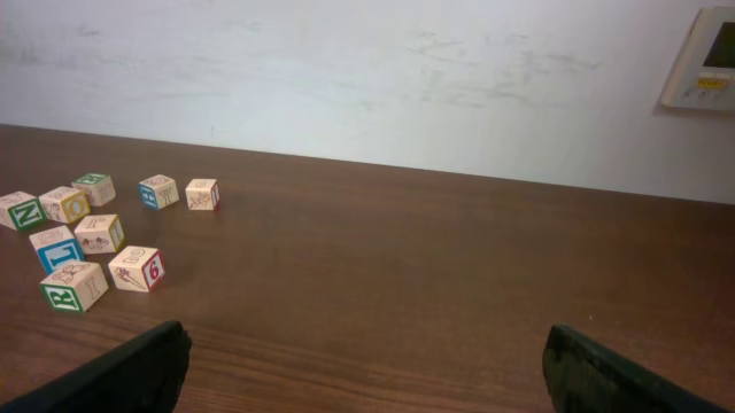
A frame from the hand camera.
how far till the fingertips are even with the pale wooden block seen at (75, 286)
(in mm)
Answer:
Around 172 mm to go.
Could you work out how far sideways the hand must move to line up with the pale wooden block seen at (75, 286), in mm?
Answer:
237 mm to the left to line up with the pale wooden block seen at (75, 286).
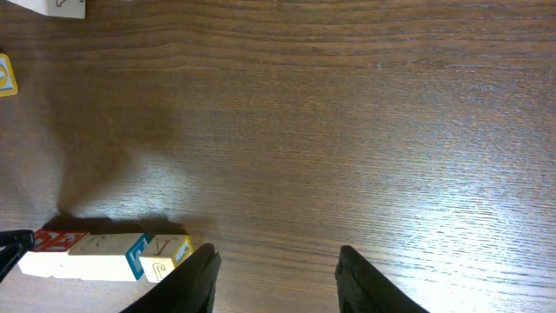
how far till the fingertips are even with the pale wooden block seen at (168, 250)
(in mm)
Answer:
Around 106 mm to go.
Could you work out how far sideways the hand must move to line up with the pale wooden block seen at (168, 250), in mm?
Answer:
89 mm to the left to line up with the pale wooden block seen at (168, 250).
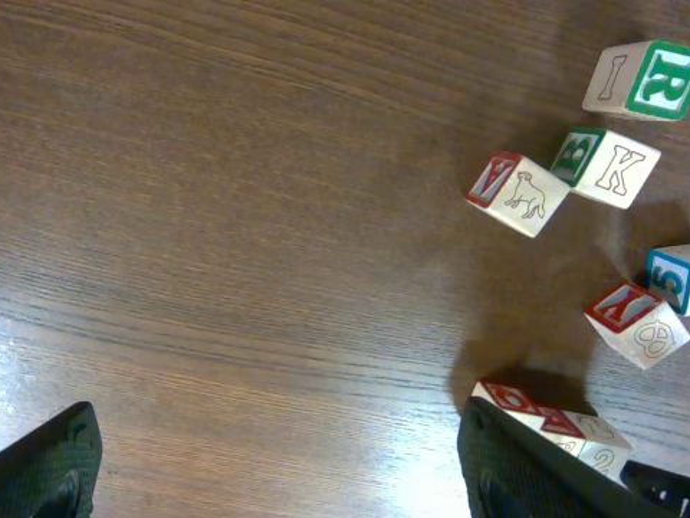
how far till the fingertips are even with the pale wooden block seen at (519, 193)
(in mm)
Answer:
Around 143 mm to go.
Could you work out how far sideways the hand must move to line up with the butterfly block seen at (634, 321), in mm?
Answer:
187 mm to the right to line up with the butterfly block seen at (634, 321).
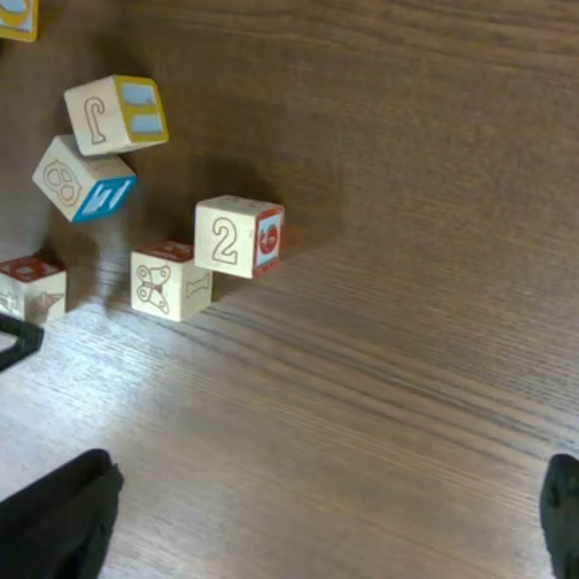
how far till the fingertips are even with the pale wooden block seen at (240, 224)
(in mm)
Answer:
Around 146 mm to go.
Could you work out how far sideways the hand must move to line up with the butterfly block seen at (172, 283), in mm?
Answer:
74 mm to the left to line up with the butterfly block seen at (172, 283).
